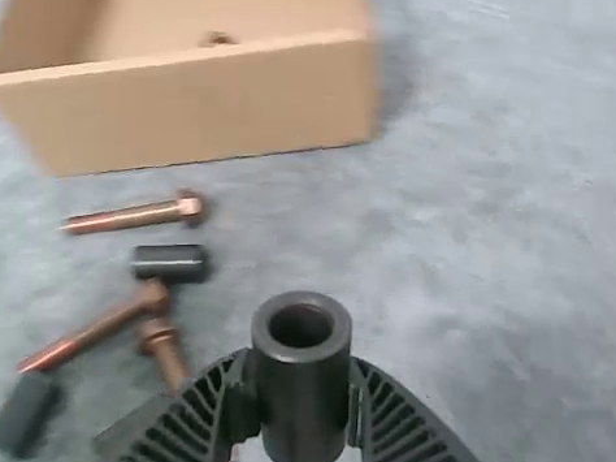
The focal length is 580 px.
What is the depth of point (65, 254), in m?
0.305
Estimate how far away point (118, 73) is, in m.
0.273
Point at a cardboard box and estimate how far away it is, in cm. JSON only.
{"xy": [124, 64], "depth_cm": 27.3}
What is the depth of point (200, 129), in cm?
30.1
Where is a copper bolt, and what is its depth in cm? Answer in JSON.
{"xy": [150, 299], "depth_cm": 26.9}
